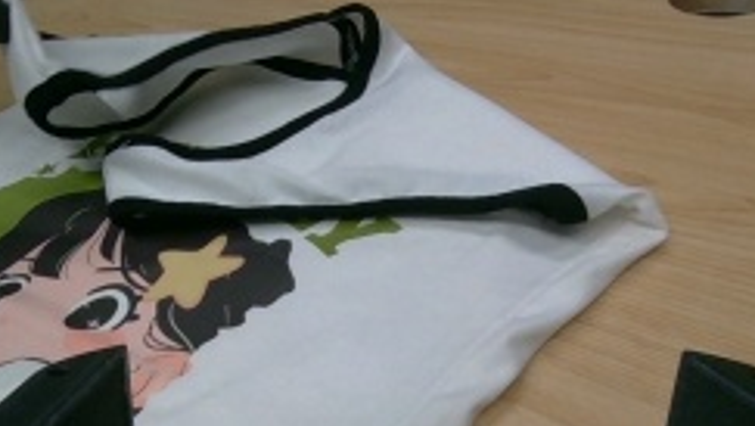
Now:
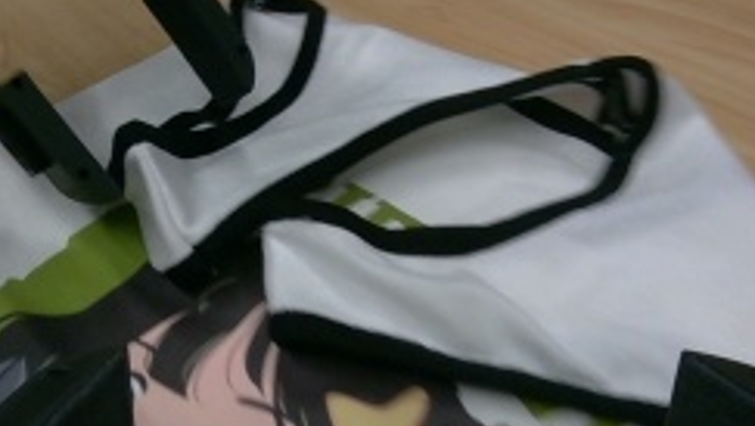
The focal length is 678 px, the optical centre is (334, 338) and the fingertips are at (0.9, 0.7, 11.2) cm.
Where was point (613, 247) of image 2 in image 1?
[350, 129]
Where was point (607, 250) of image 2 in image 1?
[346, 131]
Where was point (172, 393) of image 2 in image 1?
[49, 279]
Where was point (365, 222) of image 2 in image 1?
[172, 144]
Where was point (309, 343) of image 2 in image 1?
[142, 226]
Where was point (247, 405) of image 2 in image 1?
[102, 271]
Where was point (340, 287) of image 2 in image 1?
[156, 183]
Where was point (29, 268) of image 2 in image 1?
out of view
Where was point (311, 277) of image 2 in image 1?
[135, 180]
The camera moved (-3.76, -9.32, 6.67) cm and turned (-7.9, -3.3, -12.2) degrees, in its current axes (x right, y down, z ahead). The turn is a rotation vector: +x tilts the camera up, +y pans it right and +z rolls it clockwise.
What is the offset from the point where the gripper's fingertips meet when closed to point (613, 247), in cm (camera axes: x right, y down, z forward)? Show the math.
In image 1: (350, 129)
Lens distortion: small
Without the rotation = (350, 129) rotated by (7.9, 3.3, 12.2) degrees = (448, 34)
Disparity in y = 34 - 247 = -213 px
Pixels from centre = 34 - 338 = -304 px
Depth = (focal length * move down - pixels from centre * move ahead) / disparity = (678 * (-9.32) - (-304) * 6.67) / (-213) = (-6318.96 - (-2027.68)) / (-213) = -4291.28 / (-213) = 20.1 cm
Right of the camera = (x - centre x) * depth / focal length = (613 - 334) * 20.1 / 678 = 8.3 cm
Down from the camera = (y - centre y) * depth / focal length = (247 - 338) * 20.1 / 678 = -2.7 cm
Offset = (right, down, depth) - fingertips = (8.3, -2.7, 20.1) - (0.9, 0.7, 11.2) = (7.4, -3.4, 8.9) cm
If I closed now, would that point be between the fingertips? no
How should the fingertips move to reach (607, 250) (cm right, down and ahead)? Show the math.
In image 1: (346, 131)
Lens distortion: small
Without the rotation = (346, 131) rotated by (7.9, 3.3, 12.2) degrees = (443, 35)
Disparity in y = 35 - 250 = -215 px
Pixels from centre = 35 - 338 = -303 px
Depth = (focal length * move down - pixels from centre * move ahead) / disparity = (678 * (-9.32) - (-303) * 6.67) / (-215) = (-6318.96 - (-2021.01)) / (-215) = -4297.95 / (-215) = 20.0 cm
Right of the camera = (x - centre x) * depth / focal length = (607 - 334) * 20.0 / 678 = 8.1 cm
Down from the camera = (y - centre y) * depth / focal length = (250 - 338) * 20.0 / 678 = -2.6 cm
Offset = (right, down, depth) - fingertips = (8.1, -2.6, 20.0) - (0.9, 0.7, 11.2) = (7.2, -3.3, 8.8) cm
If I closed now, would that point be between the fingertips? no
